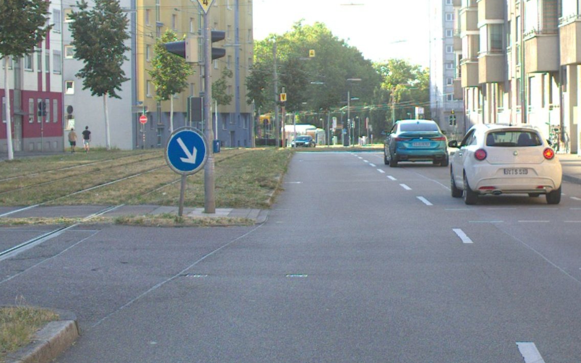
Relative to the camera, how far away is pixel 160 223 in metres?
23.9

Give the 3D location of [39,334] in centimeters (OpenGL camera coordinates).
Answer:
(-155, -94, -1090)

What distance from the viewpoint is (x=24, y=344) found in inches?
412

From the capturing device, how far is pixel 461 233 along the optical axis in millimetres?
23116

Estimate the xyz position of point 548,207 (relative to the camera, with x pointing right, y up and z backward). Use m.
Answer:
(4.40, -0.44, -29.80)

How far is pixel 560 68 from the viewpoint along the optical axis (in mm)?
62830

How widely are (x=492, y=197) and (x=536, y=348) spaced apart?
1921 cm

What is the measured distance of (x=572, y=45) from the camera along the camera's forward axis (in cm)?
6280

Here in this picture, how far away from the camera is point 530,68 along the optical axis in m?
77.0

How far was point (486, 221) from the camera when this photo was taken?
2544cm

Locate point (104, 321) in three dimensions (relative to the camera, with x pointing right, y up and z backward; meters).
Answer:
(-1.36, -1.02, -12.87)

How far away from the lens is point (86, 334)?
1166 cm

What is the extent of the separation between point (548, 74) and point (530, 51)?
4727 millimetres

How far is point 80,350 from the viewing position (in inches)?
443
